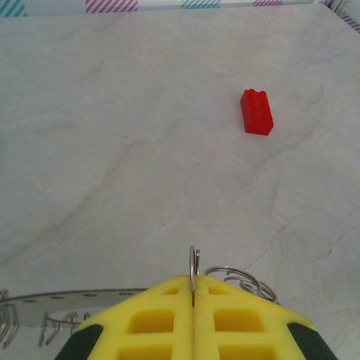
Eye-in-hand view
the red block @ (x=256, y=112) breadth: 3.6 cm
